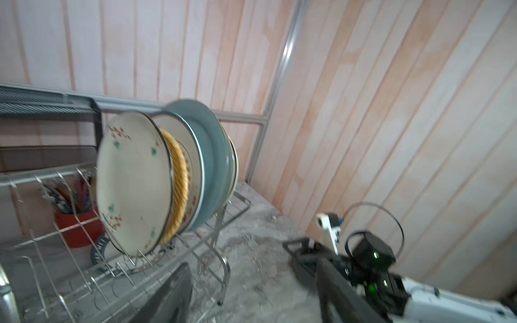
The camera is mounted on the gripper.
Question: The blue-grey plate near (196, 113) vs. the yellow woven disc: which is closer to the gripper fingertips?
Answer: The yellow woven disc

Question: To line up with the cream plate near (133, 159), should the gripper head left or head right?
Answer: Left

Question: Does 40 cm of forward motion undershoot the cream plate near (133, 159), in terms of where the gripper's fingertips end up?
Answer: No

